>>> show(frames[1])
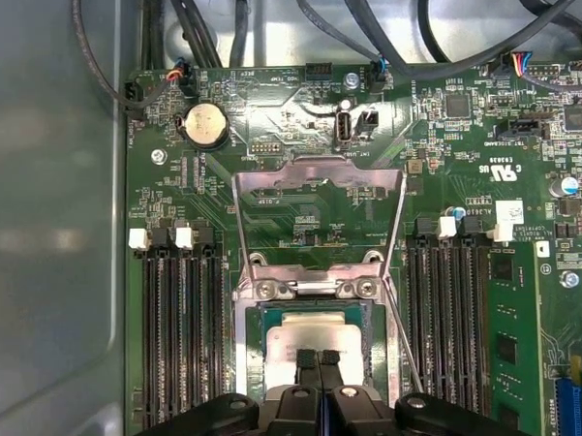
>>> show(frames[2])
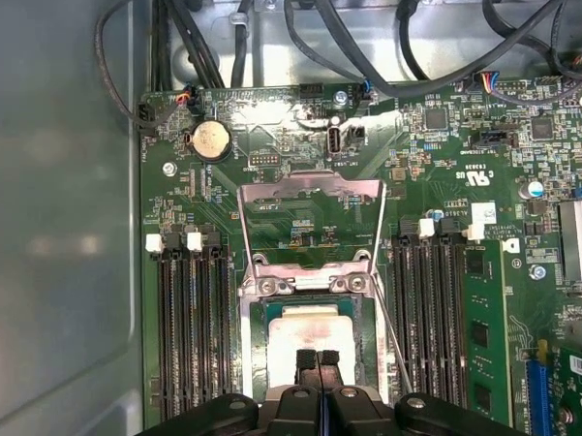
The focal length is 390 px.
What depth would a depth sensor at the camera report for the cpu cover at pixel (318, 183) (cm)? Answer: The cpu cover at pixel (318, 183) sits about 20.2 centimeters away.
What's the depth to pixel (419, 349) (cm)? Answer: It's 19.7 centimeters away.
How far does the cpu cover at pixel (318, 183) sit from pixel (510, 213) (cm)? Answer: Estimated: 10.5 centimeters.
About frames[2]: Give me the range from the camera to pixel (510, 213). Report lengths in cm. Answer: It's 20.4 centimeters away.
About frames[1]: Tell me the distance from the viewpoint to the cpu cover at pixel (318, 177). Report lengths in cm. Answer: Depth: 17.6 centimeters.
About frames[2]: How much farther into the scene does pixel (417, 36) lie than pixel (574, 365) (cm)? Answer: Depth difference is 5.7 centimeters.
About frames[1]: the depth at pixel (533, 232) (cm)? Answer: It's 18.1 centimeters away.
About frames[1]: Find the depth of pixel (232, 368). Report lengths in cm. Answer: Roughly 17.8 centimeters from the viewpoint.
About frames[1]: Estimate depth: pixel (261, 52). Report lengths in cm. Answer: Maybe 20.5 centimeters.
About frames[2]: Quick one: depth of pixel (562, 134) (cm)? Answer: Roughly 20.7 centimeters from the viewpoint.
